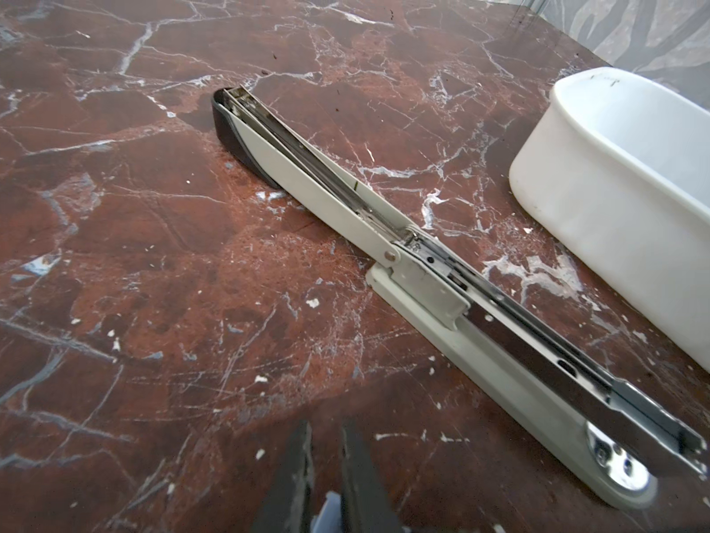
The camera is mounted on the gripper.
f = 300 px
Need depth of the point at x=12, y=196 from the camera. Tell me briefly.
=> I'd say 132mm.
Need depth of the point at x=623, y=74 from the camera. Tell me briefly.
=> I'd say 265mm.
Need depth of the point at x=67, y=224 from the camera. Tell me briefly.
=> I'd say 133mm.
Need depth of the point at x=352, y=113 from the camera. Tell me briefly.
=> I'd say 251mm.
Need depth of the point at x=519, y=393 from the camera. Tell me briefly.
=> I'd say 146mm.
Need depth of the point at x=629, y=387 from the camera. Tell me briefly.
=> I'd say 133mm.
